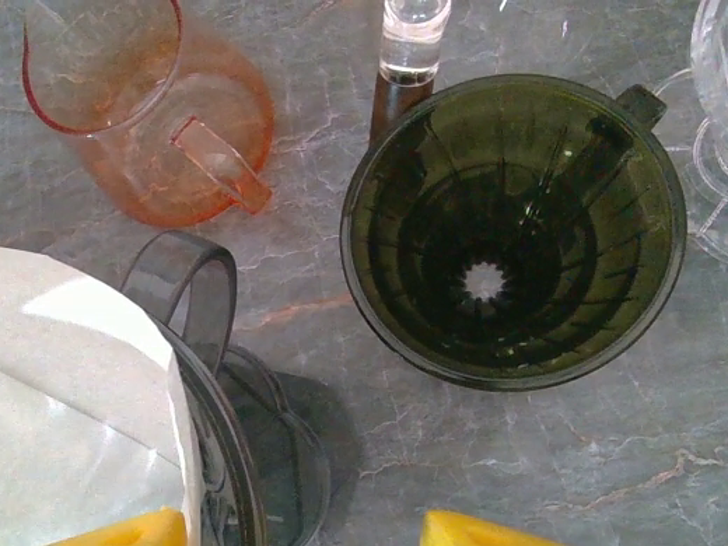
1. Starting at the pink jug in the picture, which direction, left or right, leads horizontally to the dark green dripper? Format: JSON
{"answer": "right"}
2. To keep a tool well away from the dark green dripper, on which side of the coffee filter should it wait, right or left in the image? Format: JSON
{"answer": "left"}
3. A laser rangefinder at the camera fires one pulse that strikes both the pink jug and the coffee filter. Does the reflection off the pink jug come back earlier? Format: JSON
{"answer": "no"}
4. If something moved straight from the lens to each object at the same pace, which trip, to the dark green dripper or the coffee filter, would be slower? Format: JSON
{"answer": "the dark green dripper"}
5. Sliding the pink jug straight sideways out of the frame, which way is the shorter trip, left or right? Format: JSON
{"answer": "left"}
6. Which side of centre would the coffee filter appear on in a copy of this photo wrongly mirrored left-to-right twice, left or right? Format: JSON
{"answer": "left"}
